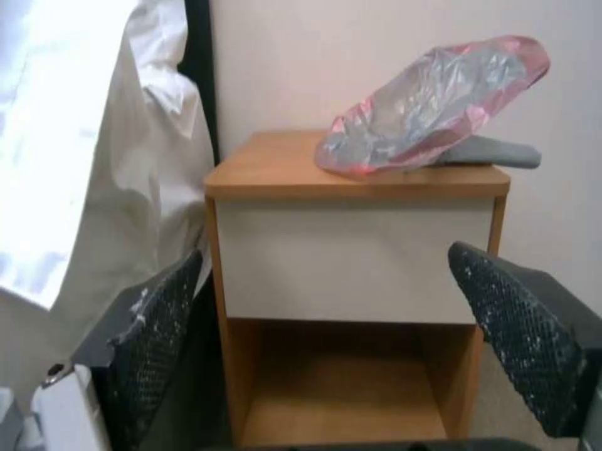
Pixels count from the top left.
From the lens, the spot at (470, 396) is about 19 in away.
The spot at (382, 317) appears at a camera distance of 18 in.
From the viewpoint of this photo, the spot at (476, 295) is 4 in away.
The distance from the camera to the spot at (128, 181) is 9 in.
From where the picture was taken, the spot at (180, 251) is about 18 in away.
